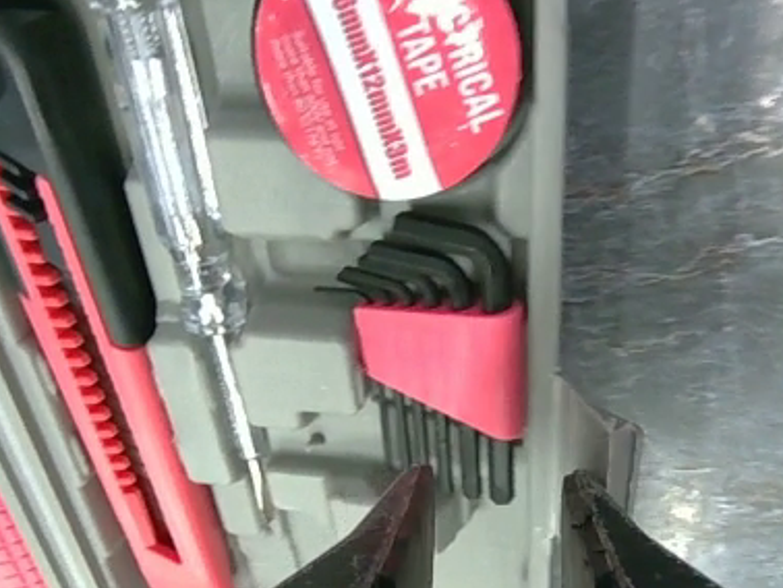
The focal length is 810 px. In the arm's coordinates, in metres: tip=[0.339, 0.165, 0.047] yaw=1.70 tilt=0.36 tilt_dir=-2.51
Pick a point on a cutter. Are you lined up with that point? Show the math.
Cutter: pixel (56, 328)
Where the gripper would land: (510, 438)
Gap right in the picture: about -0.097 m
Gap up in the picture: about 0.016 m
Picture right, in the arm's axes = (cos(yaw), sin(yaw)) = (cos(1.70), sin(1.70)) = (-0.129, 0.992)
Picture up, in the arm's axes = (-sin(yaw), cos(yaw)) = (-0.992, -0.129)
Move = gap right * picture right + gap up * picture up = -0.097 * (-0.129, 0.992) + 0.016 * (-0.992, -0.129) = (-0.003, -0.098) m
Target = tip + move = (0.339, 0.165) + (-0.003, -0.098) = (0.336, 0.067) m
Distance to move = sqrt((-0.003)^2 + (-0.098)^2) = 0.098 m
Lined up (within 0.02 m)? 0.098 >= 0.02, so no
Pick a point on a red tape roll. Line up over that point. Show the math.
Red tape roll: pixel (392, 48)
Where the gripper would land: (510, 438)
Gap right in the picture: about -0.018 m
Gap up in the picture: about 0.072 m
Picture right, in the arm's axes = (cos(yaw), sin(yaw)) = (cos(1.70), sin(1.70)) = (-0.129, 0.992)
Picture up, in the arm's axes = (-sin(yaw), cos(yaw)) = (-0.992, -0.129)
Move = gap right * picture right + gap up * picture up = -0.018 * (-0.129, 0.992) + 0.072 * (-0.992, -0.129) = (-0.069, -0.027) m
Target = tip + move = (0.339, 0.165) + (-0.069, -0.027) = (0.270, 0.138) m
Distance to move = sqrt((-0.069)^2 + (-0.027)^2) = 0.074 m
Lined up to begin with (within 0.02 m)? 0.074 >= 0.02, so no
